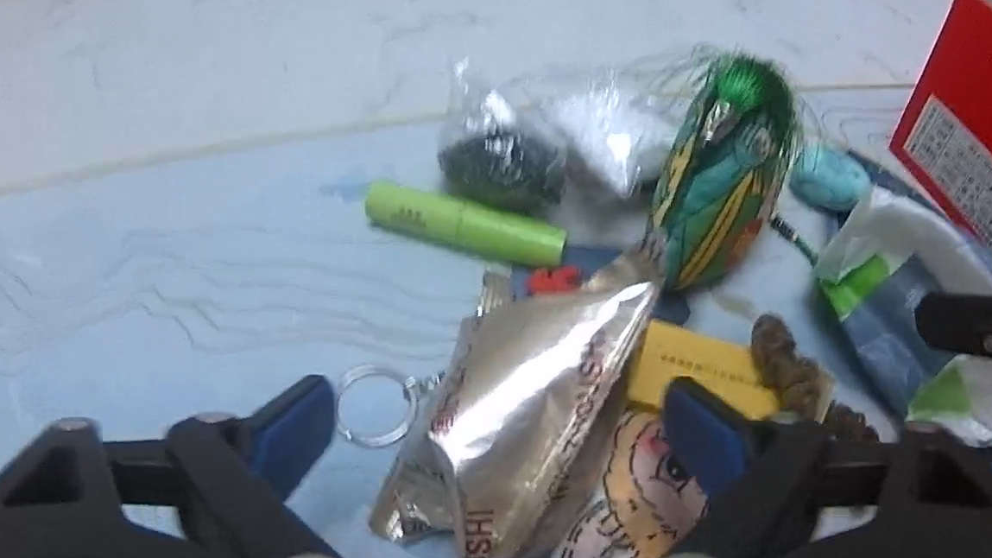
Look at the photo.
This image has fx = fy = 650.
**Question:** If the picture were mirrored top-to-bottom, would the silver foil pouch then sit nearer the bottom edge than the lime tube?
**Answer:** no

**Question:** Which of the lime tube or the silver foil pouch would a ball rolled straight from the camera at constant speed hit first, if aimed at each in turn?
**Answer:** the silver foil pouch

